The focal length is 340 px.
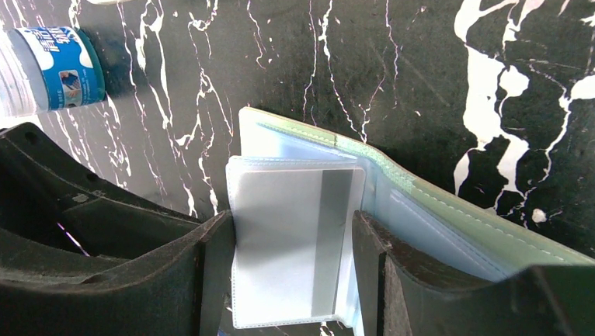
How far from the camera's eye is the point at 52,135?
47.9 centimetres

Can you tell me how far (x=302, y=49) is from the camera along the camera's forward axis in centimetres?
14.4

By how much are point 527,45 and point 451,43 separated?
0.02 meters

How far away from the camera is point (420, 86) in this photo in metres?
0.12

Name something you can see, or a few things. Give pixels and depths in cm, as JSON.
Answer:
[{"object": "pale credit card", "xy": [291, 245], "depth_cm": 14.7}, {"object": "round blue-and-white tin", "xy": [54, 66], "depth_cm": 26.3}]

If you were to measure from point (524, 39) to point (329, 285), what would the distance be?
0.12 meters

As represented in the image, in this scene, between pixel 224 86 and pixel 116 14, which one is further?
pixel 116 14

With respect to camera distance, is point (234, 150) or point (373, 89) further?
point (234, 150)

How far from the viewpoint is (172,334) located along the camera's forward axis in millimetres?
77

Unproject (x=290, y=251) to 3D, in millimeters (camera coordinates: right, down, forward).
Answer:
(-3, 37, 148)

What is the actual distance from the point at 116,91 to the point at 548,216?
302 mm

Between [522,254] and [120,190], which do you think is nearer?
[522,254]

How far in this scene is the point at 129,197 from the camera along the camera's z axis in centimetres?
18.2

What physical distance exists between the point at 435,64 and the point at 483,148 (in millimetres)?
32

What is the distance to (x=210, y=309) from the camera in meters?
0.11

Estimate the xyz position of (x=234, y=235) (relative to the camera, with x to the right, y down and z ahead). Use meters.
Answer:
(-0.026, 0.028, 0.140)

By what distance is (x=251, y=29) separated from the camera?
160 mm

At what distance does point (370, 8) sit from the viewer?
0.12m
